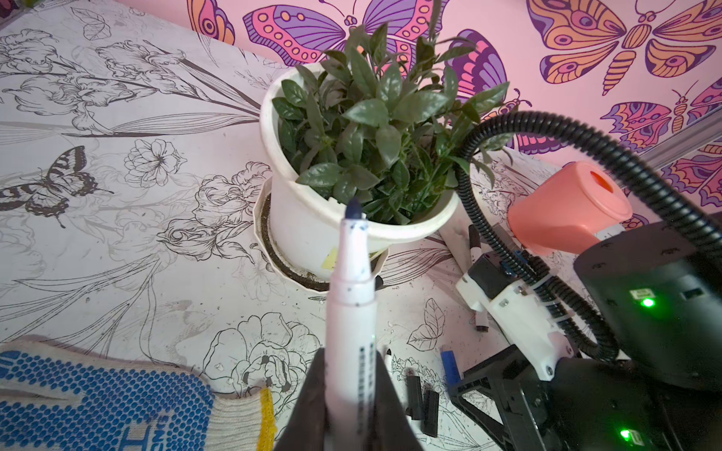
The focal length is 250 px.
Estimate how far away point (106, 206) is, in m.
0.24
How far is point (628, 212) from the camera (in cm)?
34.6
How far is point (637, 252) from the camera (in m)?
0.14
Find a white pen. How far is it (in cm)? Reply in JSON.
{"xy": [352, 296], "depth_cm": 6.1}
